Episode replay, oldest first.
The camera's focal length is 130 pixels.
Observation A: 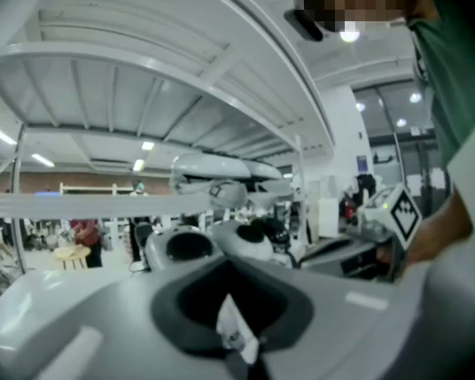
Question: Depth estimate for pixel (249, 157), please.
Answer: 4.7 feet

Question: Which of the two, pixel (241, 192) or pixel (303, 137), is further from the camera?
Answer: pixel (303, 137)

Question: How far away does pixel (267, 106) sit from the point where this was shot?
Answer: 6.5 feet

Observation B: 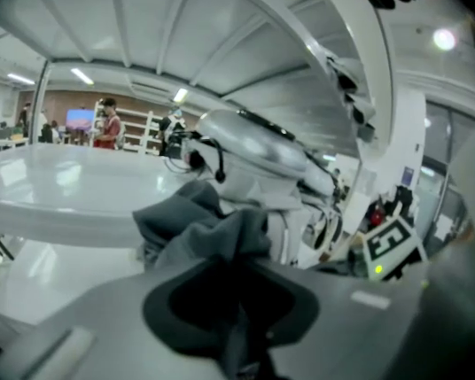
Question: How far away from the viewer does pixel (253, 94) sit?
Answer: 1.8 feet

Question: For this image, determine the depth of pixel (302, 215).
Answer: 1.3 feet

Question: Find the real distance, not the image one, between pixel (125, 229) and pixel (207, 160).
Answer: 0.7 feet

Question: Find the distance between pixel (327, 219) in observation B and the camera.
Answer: 1.6 feet

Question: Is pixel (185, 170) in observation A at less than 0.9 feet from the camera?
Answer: no

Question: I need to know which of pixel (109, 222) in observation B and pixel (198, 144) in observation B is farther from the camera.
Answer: pixel (198, 144) in observation B

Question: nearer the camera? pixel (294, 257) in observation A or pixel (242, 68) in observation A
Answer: pixel (294, 257) in observation A

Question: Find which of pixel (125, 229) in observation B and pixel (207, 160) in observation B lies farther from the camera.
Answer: pixel (207, 160) in observation B

